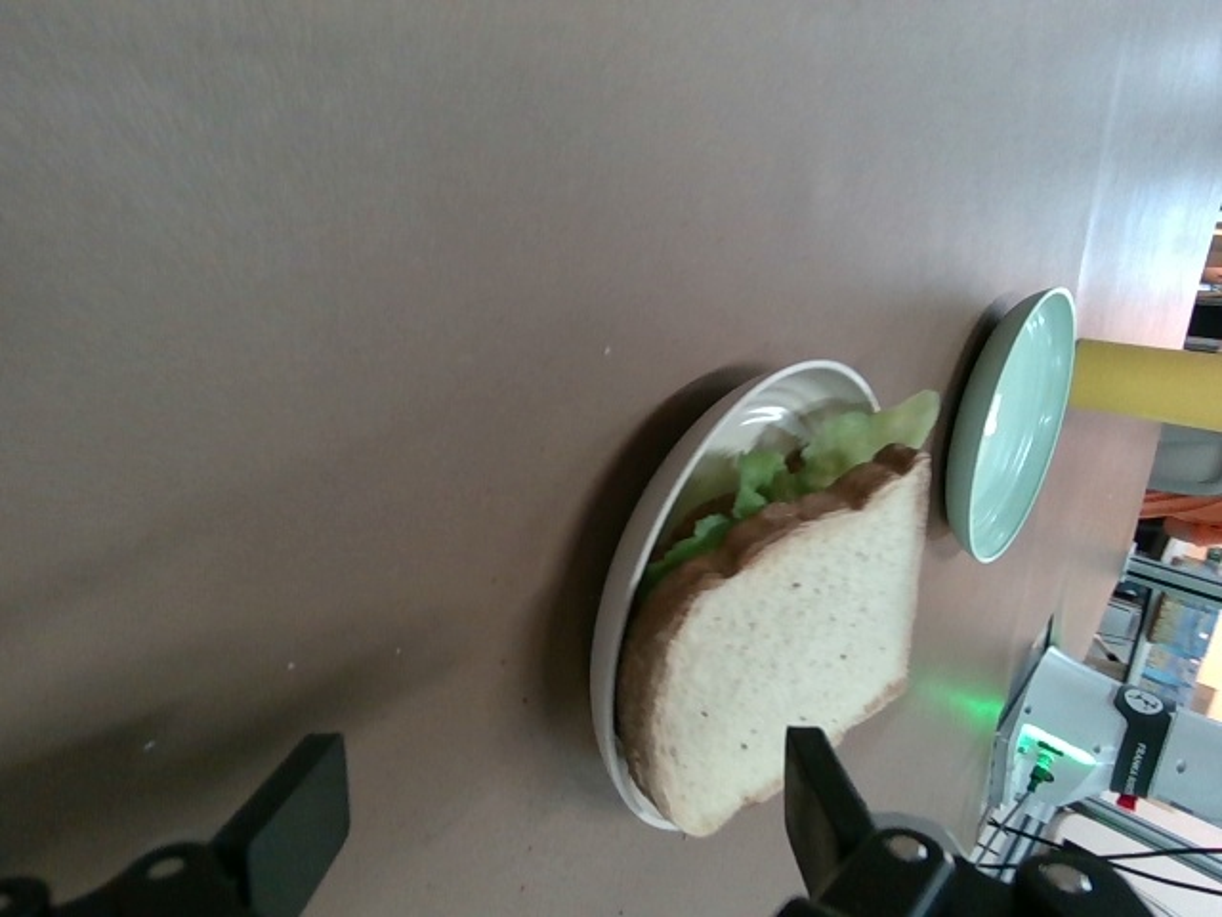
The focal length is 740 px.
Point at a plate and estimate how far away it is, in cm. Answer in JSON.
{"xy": [1016, 396], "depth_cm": 56.1}
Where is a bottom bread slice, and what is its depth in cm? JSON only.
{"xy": [778, 631], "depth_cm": 25.5}
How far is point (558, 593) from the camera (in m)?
0.247
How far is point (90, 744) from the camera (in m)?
0.153
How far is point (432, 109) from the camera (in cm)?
17.4
